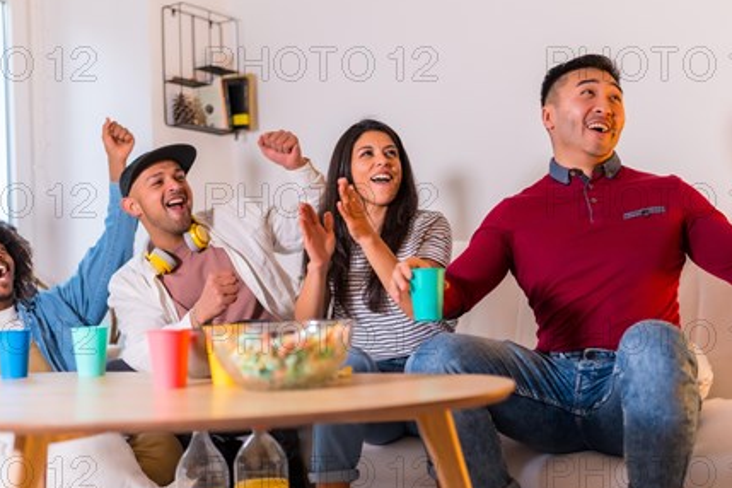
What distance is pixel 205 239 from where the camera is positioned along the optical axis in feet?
8.70

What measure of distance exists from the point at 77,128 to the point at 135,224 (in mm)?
938

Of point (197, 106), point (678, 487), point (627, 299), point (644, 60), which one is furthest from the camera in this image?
point (197, 106)

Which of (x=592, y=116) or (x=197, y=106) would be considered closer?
(x=592, y=116)

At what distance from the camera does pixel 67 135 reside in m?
3.65

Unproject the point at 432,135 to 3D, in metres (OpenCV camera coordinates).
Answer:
(0.20, -0.33, 3.21)

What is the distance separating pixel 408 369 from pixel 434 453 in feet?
1.91

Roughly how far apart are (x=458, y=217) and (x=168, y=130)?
104cm

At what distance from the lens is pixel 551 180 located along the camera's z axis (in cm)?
233

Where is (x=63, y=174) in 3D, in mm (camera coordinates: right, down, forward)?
(-1047, -240, 3657)

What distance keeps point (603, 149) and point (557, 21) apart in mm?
841

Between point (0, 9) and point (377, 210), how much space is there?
184 centimetres

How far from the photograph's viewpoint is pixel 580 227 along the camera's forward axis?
2224 mm

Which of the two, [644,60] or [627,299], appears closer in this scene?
[627,299]

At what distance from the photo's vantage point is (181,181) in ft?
8.89

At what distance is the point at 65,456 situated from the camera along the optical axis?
89.4 inches

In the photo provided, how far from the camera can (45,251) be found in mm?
3645

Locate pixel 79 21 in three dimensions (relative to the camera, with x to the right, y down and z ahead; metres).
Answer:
(-0.98, -0.76, 3.61)

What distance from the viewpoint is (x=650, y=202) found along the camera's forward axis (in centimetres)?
223

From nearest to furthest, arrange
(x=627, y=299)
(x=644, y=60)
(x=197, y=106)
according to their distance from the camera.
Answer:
(x=627, y=299)
(x=644, y=60)
(x=197, y=106)

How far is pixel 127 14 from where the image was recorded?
351 cm

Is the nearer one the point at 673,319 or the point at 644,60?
the point at 673,319

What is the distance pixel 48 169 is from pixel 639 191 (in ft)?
7.33
